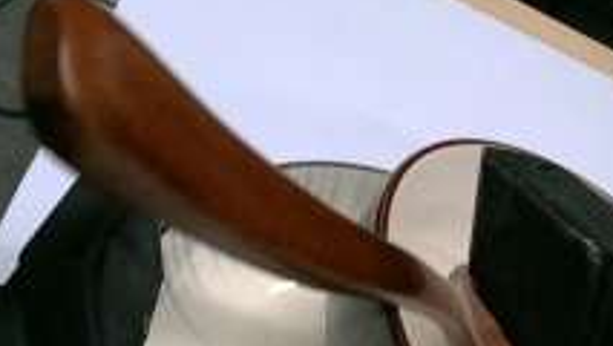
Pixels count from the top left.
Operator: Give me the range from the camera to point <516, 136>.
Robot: 13.1 inches
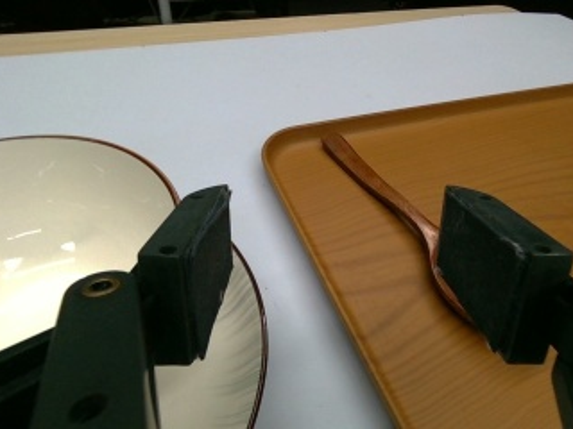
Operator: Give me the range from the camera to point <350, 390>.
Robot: 6.6 inches
